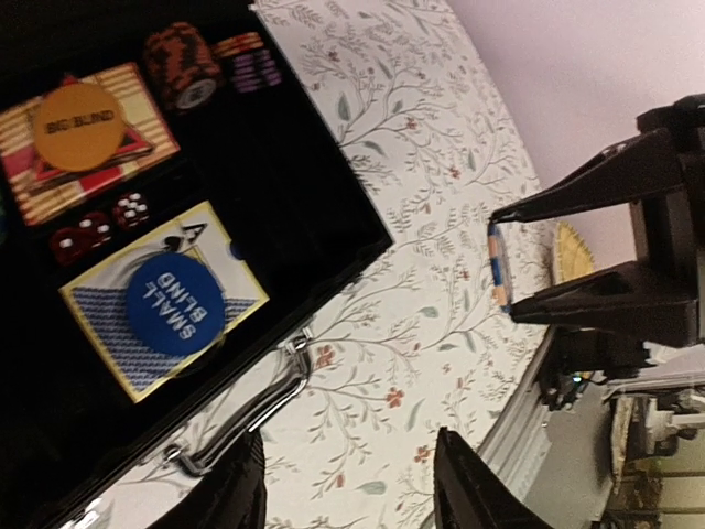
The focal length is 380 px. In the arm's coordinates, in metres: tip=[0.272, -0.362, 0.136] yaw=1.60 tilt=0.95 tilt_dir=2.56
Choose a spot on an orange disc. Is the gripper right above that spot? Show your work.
Orange disc: at (79, 123)
Spot straight below the gripper: (206, 401)
Error right in the image ≈ -0.093 m
Error up in the image ≈ 0.124 m
Image right, in the arm's axes = (cos(yaw), sin(yaw)) = (cos(1.60), sin(1.60)) = (-0.029, 1.000)
Image up, in the arm's axes = (-sin(yaw), cos(yaw)) = (-1.000, -0.029)
Move = error right × image right + error up × image up = -0.093 × (-0.029, 1.000) + 0.124 × (-1.000, -0.029) = (-0.121, -0.097) m
Target = tip + move = (0.272, -0.362) + (-0.121, -0.097) = (0.151, -0.459) m
Distance to move = √((-0.121)² + (-0.097)²) = 0.155 m
Lined up (within 0.02 m)? 0.155 ≥ 0.02, so no
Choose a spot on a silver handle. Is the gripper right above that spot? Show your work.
Silver handle: at (280, 393)
Spot straight below the gripper: (206, 401)
Error right in the image ≈ 0.044 m
Error up in the image ≈ 0.006 m
Image right, in the arm's axes = (cos(yaw), sin(yaw)) = (cos(1.60), sin(1.60)) = (-0.029, 1.000)
Image up, in the arm's axes = (-sin(yaw), cos(yaw)) = (-1.000, -0.029)
Move = error right × image right + error up × image up = 0.044 × (-0.029, 1.000) + 0.006 × (-1.000, -0.029) = (-0.007, 0.044) m
Target = tip + move = (0.272, -0.362) + (-0.007, 0.044) = (0.265, -0.318) m
Distance to move = √((-0.007)² + 0.044²) = 0.045 m
Lined up (within 0.02 m)? 0.045 ≥ 0.02, so no
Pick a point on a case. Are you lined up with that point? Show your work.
Case: at (260, 157)
Spot straight below the gripper: (206, 401)
Error right in the image ≈ 0.013 m
Error up in the image ≈ 0.146 m
Image right, in the arm's axes = (cos(yaw), sin(yaw)) = (cos(1.60), sin(1.60)) = (-0.029, 1.000)
Image up, in the arm's axes = (-sin(yaw), cos(yaw)) = (-1.000, -0.029)
Move = error right × image right + error up × image up = 0.013 × (-0.029, 1.000) + 0.146 × (-1.000, -0.029) = (-0.146, 0.009) m
Target = tip + move = (0.272, -0.362) + (-0.146, 0.009) = (0.126, -0.353) m
Distance to move = √((-0.146)² + 0.009²) = 0.146 m
Lined up (within 0.02 m)? 0.146 ≥ 0.02, so no
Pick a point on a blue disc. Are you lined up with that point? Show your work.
Blue disc: at (174, 303)
Spot straight below the gripper: (206, 401)
Error right in the image ≈ -0.030 m
Error up in the image ≈ 0.048 m
Image right, in the arm's axes = (cos(yaw), sin(yaw)) = (cos(1.60), sin(1.60)) = (-0.029, 1.000)
Image up, in the arm's axes = (-sin(yaw), cos(yaw)) = (-1.000, -0.029)
Move = error right × image right + error up × image up = -0.030 × (-0.029, 1.000) + 0.048 × (-1.000, -0.029) = (-0.047, -0.031) m
Target = tip + move = (0.272, -0.362) + (-0.047, -0.031) = (0.225, -0.393) m
Distance to move = √((-0.047)² + (-0.031)²) = 0.056 m
Lined up (within 0.02 m)? 0.056 ≥ 0.02, so no
